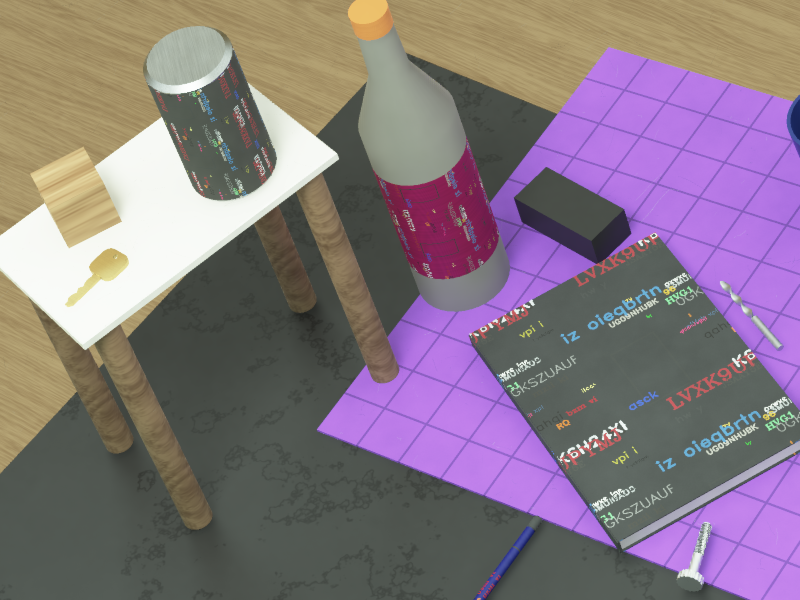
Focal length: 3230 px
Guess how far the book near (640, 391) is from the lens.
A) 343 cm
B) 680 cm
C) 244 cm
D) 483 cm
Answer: C
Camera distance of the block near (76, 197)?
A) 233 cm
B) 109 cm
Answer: A
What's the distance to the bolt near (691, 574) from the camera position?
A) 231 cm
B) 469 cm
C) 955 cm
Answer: A
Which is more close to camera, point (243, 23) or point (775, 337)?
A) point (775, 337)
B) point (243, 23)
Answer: A
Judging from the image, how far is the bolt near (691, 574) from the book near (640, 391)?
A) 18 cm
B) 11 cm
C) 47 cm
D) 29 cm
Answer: A
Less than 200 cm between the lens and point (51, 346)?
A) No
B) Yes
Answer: A
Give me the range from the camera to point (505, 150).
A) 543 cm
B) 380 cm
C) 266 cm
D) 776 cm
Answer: C
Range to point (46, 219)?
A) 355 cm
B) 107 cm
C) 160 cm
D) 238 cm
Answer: D
